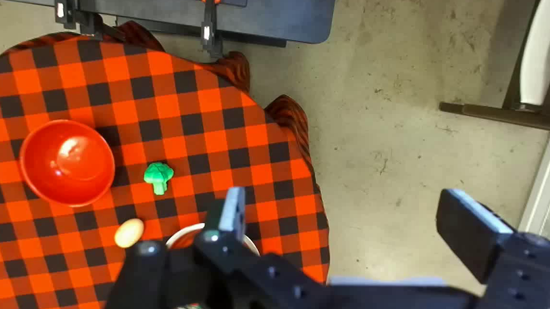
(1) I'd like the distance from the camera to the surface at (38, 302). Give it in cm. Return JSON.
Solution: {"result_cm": 73.3}
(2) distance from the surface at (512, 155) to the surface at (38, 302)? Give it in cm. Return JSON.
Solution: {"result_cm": 172.5}
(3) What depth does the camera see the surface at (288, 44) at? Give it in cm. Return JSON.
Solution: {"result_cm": 133.9}
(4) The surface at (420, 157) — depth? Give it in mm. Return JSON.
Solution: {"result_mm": 1477}
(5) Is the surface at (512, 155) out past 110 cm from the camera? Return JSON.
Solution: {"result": true}
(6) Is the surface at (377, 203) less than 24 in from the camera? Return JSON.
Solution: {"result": false}
